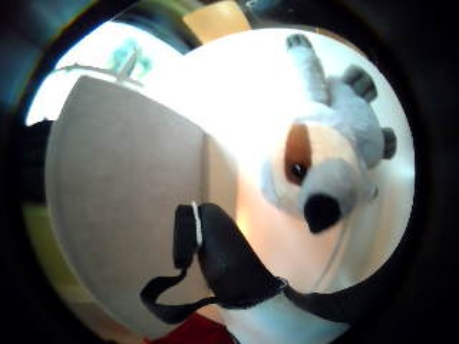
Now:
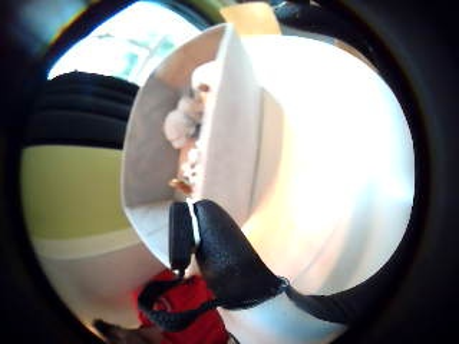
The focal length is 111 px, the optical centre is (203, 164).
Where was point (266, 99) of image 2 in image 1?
[214, 156]
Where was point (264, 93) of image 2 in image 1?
[212, 144]
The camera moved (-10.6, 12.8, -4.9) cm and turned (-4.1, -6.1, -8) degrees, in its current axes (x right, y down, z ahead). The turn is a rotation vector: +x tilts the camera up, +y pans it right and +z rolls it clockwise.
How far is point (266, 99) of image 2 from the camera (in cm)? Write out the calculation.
Match in image 1: (214, 156)
Lens distortion: too large to triangulate
Depth by eye ≈ 21.0 cm
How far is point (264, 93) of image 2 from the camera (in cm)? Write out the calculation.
Match in image 1: (212, 144)
Lens distortion: too large to triangulate
Depth by eye ≈ 21.2 cm
